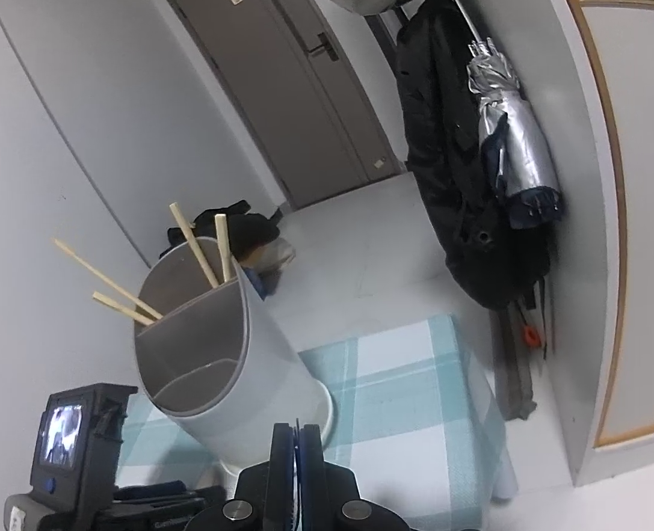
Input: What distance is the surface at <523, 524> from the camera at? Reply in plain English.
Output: 449 mm from the camera.
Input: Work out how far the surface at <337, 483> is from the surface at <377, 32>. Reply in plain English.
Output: About 1008 mm.
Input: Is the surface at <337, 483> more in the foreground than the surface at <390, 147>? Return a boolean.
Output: true
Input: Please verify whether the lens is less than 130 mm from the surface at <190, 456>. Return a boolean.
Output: false
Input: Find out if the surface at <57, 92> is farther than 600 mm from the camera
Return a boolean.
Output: true
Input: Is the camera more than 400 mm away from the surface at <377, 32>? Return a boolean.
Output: true
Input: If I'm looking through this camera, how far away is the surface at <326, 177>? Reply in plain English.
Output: 2628 mm or so.
